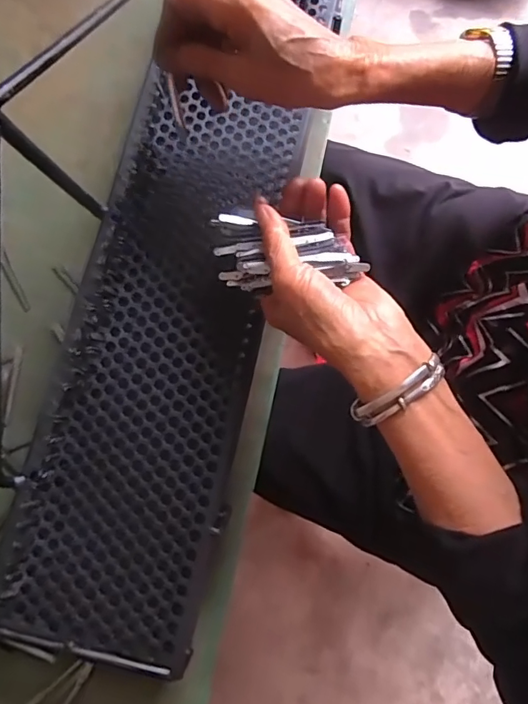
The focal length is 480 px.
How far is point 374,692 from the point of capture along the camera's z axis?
102.9 cm

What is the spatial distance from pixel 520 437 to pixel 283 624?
83.1 centimetres

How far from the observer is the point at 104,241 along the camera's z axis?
1.238ft

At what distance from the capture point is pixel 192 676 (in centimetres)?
43.1

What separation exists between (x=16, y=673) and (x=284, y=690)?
2.433ft

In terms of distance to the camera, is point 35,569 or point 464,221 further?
point 464,221

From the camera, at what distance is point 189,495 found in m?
0.38

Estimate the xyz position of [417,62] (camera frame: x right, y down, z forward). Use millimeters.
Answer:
(103, -195, 292)

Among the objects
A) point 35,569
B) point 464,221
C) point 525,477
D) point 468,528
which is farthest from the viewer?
point 464,221

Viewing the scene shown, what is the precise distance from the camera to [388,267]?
19.93 inches

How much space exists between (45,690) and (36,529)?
146mm

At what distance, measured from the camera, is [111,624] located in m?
0.38

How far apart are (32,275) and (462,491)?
39.7 centimetres

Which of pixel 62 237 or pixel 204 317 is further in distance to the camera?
pixel 62 237

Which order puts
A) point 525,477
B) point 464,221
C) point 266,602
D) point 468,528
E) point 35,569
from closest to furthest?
point 468,528, point 525,477, point 35,569, point 464,221, point 266,602

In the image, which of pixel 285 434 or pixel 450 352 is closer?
pixel 450 352

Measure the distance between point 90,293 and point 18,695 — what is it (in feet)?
1.04

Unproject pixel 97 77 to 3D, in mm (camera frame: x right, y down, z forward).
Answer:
(-169, -280, 457)

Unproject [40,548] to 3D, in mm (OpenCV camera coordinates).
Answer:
(-158, 133, 379)

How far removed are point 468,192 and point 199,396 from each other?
1.137ft

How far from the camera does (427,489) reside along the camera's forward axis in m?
0.29

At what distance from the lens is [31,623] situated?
0.38 metres

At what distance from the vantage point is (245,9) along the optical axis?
0.816 feet
